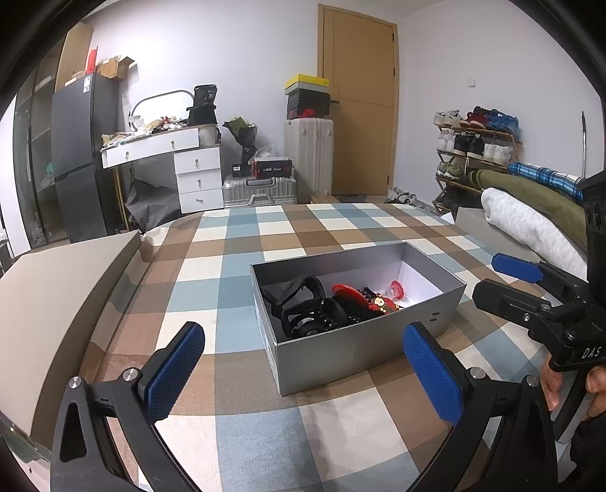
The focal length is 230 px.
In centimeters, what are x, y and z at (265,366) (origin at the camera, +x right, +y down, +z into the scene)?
(-3.3, 9.3, 18.4)

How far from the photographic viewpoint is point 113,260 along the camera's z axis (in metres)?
0.239

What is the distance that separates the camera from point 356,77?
1.747m

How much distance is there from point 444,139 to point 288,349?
70.66 inches

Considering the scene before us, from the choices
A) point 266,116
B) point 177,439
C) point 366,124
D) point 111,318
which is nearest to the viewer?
point 177,439

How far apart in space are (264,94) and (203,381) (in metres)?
2.142

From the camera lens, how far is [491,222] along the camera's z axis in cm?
38.8

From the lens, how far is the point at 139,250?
0.319 metres

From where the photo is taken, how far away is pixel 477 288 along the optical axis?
0.109m

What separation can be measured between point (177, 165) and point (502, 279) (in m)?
1.799

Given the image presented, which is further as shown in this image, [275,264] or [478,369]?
[275,264]

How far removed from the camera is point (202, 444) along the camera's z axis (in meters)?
0.114

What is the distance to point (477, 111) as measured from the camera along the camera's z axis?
3.341 feet

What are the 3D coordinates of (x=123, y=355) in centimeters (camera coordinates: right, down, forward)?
(-18.0, 9.7, 16.6)

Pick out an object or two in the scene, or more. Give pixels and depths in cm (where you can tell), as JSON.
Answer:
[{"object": "grey open box", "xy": [364, 346], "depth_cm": 16.1}, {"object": "checked bedspread", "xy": [242, 242], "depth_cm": 39.3}, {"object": "shoe rack", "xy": [474, 151], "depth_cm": 108.2}, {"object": "fridge", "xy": [83, 155]}]

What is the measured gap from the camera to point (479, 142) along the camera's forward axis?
104.7 centimetres

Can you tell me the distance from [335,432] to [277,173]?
146.3 cm

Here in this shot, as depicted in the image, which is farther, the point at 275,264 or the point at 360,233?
the point at 360,233
